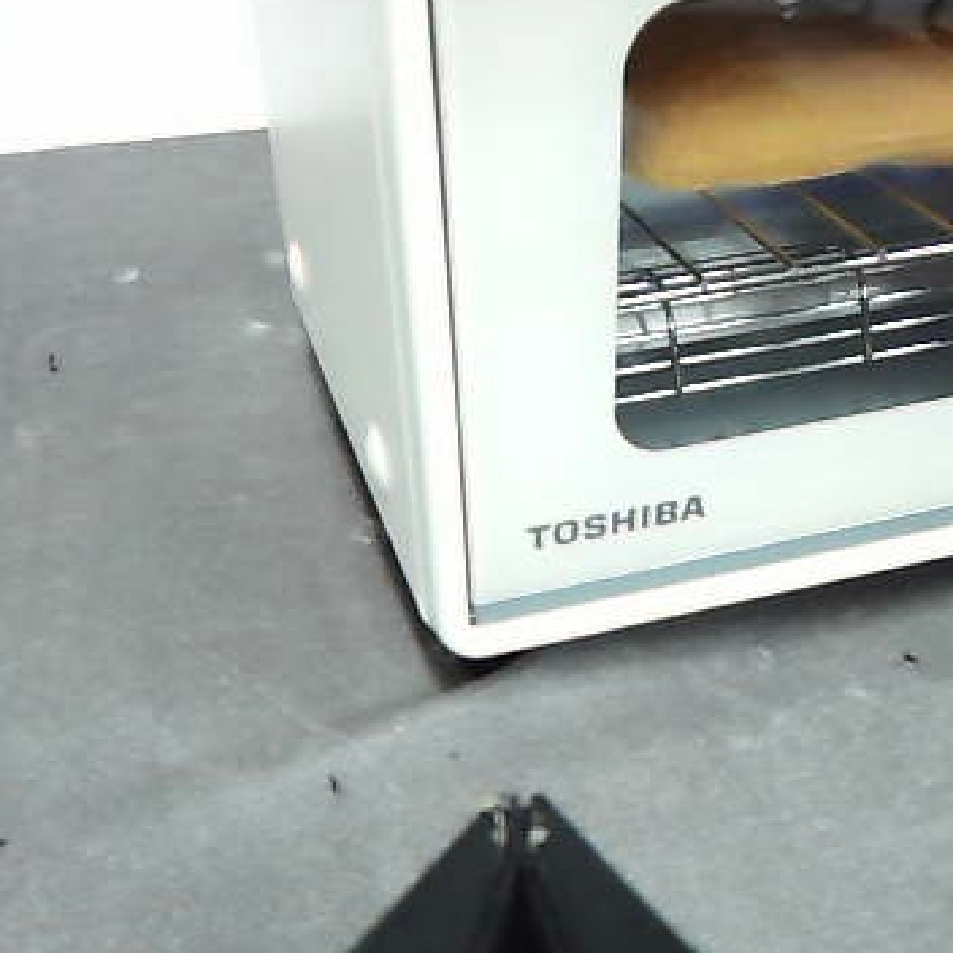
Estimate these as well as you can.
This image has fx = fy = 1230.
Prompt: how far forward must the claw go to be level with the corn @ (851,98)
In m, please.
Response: 0.235

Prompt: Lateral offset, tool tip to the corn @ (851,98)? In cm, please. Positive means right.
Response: 8.4

